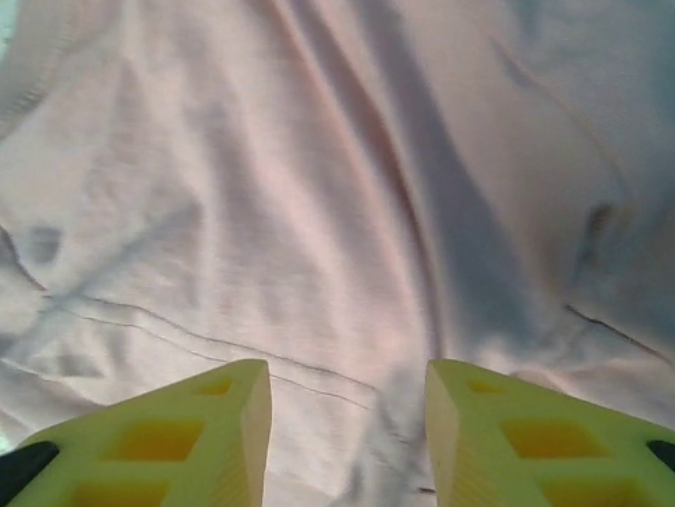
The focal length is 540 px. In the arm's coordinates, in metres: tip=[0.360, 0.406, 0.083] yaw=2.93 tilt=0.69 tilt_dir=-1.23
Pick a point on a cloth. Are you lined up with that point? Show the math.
Cloth: pixel (334, 138)
Where the gripper would land if lowered vertically: (429, 336)
Offset right in the image: about -0.026 m
Offset up in the image: about 0.055 m
Image right, in the arm's axes = (cos(yaw), sin(yaw)) = (cos(2.93), sin(2.93)) = (-0.978, 0.210)
Image up, in the arm's axes = (-sin(yaw), cos(yaw)) = (-0.210, -0.978)
Move = offset right * image right + offset up * image up = -0.026 * (-0.978, 0.210) + 0.055 * (-0.210, -0.978) = (0.014, -0.059) m
Target = tip + move = (0.360, 0.406) + (0.014, -0.059) = (0.374, 0.347) m
Distance to move = sqrt(0.014^2 + (-0.059)^2) = 0.061 m
Lined up (within 0.02 m)? 0.061 >= 0.02, so no
